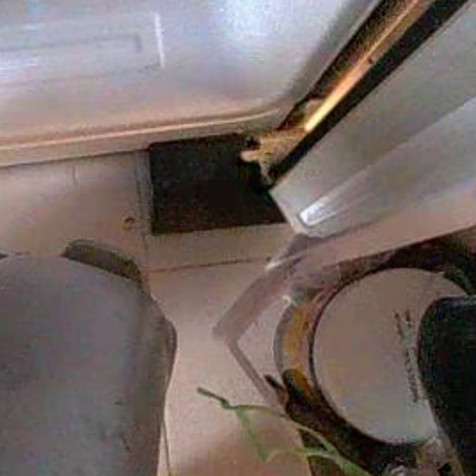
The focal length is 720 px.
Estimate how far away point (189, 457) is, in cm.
57.1
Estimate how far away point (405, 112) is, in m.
0.29
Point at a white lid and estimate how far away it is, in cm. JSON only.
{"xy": [366, 336], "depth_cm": 32.7}
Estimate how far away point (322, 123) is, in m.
0.42
